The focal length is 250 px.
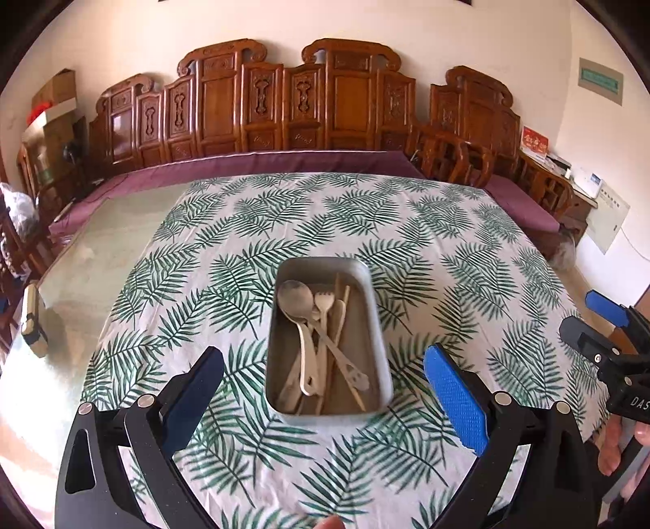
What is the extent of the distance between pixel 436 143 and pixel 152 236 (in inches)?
41.45

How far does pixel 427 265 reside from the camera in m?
0.415

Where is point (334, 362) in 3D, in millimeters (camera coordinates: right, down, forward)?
(12, 101, 285)

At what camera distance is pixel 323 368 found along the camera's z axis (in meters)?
0.271

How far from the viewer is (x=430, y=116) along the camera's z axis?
108.5 centimetres

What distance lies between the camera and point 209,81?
36.04 inches

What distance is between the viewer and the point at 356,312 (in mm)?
338

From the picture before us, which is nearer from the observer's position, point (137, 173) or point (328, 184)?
point (328, 184)

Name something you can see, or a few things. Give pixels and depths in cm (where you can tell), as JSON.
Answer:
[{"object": "leaf-print tablecloth", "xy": [447, 252], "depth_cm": 44.4}, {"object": "cream spoon", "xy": [307, 366], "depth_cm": 21.9}, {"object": "carved wooden bench", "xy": [284, 101], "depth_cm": 102.7}, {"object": "cream plastic fork", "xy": [325, 303], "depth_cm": 31.1}, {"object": "small block", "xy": [32, 321]}, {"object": "metal spoon", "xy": [296, 301], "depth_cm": 31.5}]

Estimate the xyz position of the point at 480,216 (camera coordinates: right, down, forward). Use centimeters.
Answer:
(42.0, -16.3, 56.7)

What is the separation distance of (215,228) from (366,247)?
0.302m

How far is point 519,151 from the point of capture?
1.101m

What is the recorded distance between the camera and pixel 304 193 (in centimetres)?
57.6

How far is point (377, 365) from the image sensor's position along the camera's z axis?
0.276 meters

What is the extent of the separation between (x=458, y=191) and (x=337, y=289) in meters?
0.580

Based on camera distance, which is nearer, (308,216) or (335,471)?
(335,471)

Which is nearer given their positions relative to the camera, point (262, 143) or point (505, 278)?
point (505, 278)

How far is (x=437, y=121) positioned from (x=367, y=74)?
0.465 m
